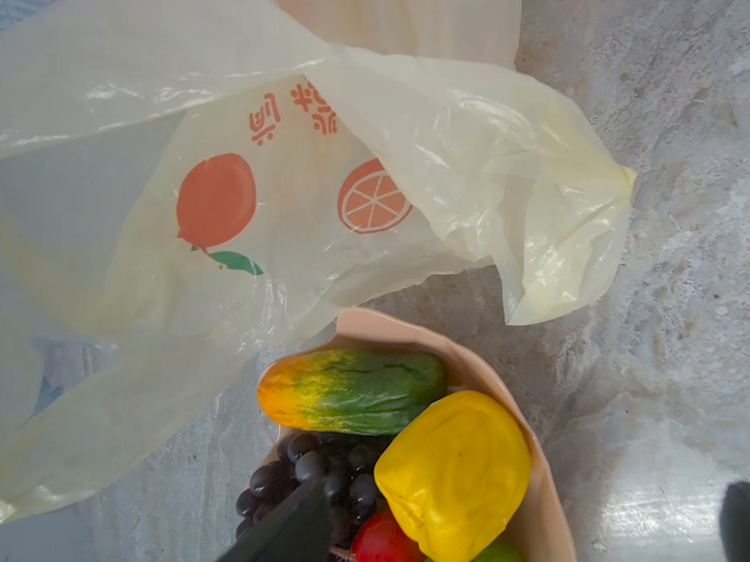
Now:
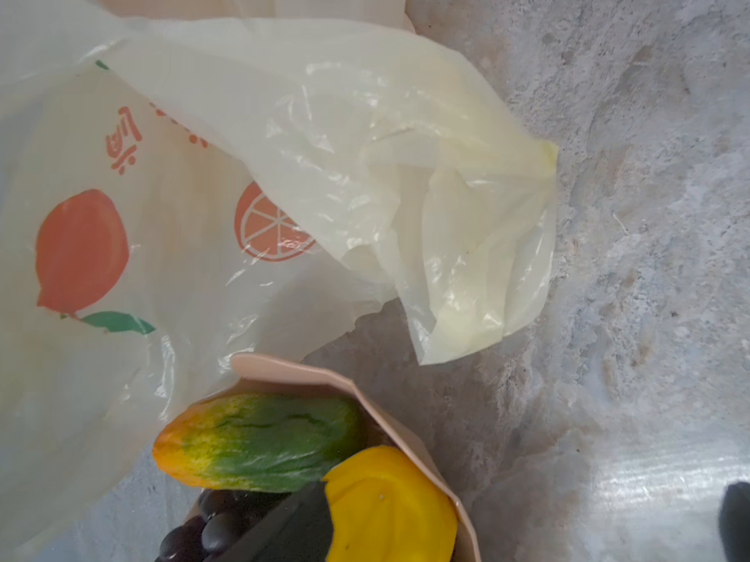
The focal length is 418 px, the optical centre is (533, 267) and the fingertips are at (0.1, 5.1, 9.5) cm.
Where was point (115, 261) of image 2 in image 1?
[244, 212]
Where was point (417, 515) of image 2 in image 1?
[507, 440]
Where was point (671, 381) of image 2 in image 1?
[711, 352]
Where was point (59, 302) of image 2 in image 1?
[194, 237]
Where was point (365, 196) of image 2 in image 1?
[476, 191]
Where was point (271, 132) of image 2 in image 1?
[417, 137]
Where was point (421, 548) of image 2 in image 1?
[512, 466]
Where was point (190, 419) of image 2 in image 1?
[296, 364]
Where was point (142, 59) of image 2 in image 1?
[333, 73]
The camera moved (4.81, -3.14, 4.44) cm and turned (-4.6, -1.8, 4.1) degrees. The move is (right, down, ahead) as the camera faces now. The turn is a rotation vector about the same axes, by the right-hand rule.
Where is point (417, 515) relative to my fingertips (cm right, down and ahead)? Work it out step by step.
Match in image 1: (507, 440)
Lens distortion: small
Corrected for the turn = (507, 440) rotated by (4.6, 1.8, -4.1) degrees = (532, 403)
Shift in x = 532 − 417 = 115 px
Pixels from centre = 532 − 533 = -1 px
Depth = (focal length × move right − pixels from centre × move ahead) / shift = (418 × 4.81 − (-1) × 4.44) / 115 = (2010.58 − (-4.44)) / 115 = 2015.02 / 115 = 17.5 cm
Right of the camera ≈ -4.8 cm
Down from the camera ≈ 9.7 cm
Offset = (right, down, depth) − fingertips = (-4.8, 9.7, 17.5) − (0.1, 5.1, 9.5) = (-4.9, 4.6, 8.0) cm
Is that point where the fingertips would close? no
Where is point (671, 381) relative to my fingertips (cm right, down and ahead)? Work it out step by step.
Match in image 1: (711, 352)
Lens distortion: small
Corrected for the turn = (711, 352) rotated by (4.6, 1.8, -4.1) degrees = (729, 305)
Shift in y = 305 − 381 = -76 px
Pixels from centre = 305 − 267 = 38 px
Depth = (focal length × move down − pixels from centre × move ahead) / shift = (418 × (-3.14) − 38 × 4.44) / (-76) = (-1312.52 − 168.72) / (-76) = -1481.24 / (-76) = 19.5 cm
Right of the camera ≈ 6.5 cm
Down from the camera ≈ 5.0 cm
Offset = (right, down, depth) − fingertips = (6.5, 5.0, 19.5) − (0.1, 5.1, 9.5) = (6.4, -0.1, 10.0) cm
Is that point where the fingertips would close? no
